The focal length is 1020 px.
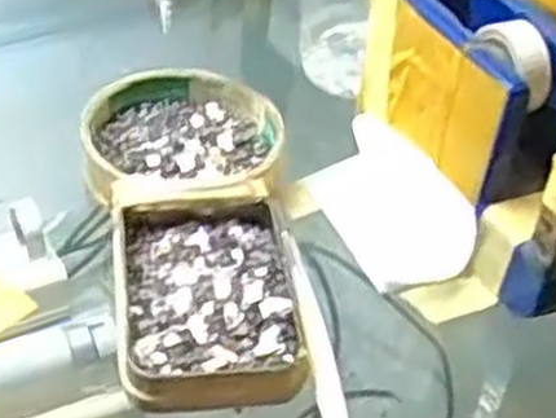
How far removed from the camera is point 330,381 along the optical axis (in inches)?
13.30

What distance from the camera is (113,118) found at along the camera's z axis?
43.9 cm

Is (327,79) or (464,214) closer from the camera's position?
(464,214)

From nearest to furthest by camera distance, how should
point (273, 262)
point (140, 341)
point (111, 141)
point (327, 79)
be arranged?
point (140, 341)
point (273, 262)
point (111, 141)
point (327, 79)

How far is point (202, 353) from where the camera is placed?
339mm

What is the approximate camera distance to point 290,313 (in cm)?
35.3

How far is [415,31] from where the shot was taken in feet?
1.29

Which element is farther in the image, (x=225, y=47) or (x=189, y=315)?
(x=225, y=47)

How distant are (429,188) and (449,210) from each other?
1.3cm

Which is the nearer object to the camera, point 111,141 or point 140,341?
point 140,341

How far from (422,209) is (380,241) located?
20 mm

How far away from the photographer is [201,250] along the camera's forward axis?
380 millimetres

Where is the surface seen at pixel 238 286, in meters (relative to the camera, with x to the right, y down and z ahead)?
(-0.014, 0.028, 0.364)

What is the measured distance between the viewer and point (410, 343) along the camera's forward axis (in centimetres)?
58.7

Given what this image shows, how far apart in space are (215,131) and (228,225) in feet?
0.19

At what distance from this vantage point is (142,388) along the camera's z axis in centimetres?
32.6

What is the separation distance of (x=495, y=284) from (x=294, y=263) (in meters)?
0.08

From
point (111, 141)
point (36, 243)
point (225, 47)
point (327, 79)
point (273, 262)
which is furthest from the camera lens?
point (225, 47)

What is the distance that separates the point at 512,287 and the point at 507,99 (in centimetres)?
7.0

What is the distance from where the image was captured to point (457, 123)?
38.3cm

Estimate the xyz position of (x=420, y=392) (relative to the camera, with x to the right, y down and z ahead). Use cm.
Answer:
(7.9, 10.1, 56.1)

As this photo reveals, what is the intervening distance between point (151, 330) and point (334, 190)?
0.10 metres

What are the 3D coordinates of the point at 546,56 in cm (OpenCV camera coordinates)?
(9.8, -5.6, 37.2)
